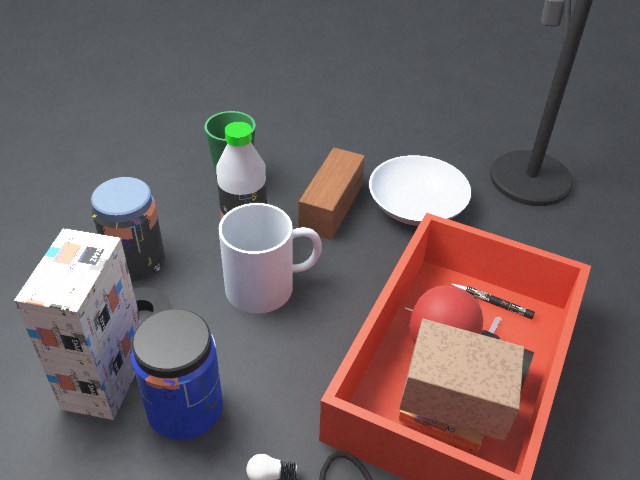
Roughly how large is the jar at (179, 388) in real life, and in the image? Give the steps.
Actual size ≈ 13.6 cm
Edges: (166, 310), (188, 438)
Apparent size = √((188 - 166)² + (438 - 310)²) = 130 px
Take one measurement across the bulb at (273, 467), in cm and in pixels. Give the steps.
Actual size ≈ 4.8 cm
Edges: (247, 467), (297, 467)
Apparent size = 297 - 247 = 50 px
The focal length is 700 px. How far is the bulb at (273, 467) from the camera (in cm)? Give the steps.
Distance from the camera = focal length · actual size / apparent size = 700 · 4.8 / 50 = 67.2 cm
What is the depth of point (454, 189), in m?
0.99
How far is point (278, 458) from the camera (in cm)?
70.8
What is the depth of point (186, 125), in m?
1.11
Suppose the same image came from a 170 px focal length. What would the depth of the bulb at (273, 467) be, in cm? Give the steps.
Distance from the camera = focal length · actual size / apparent size = 170 · 4.8 / 50 = 16.3 cm
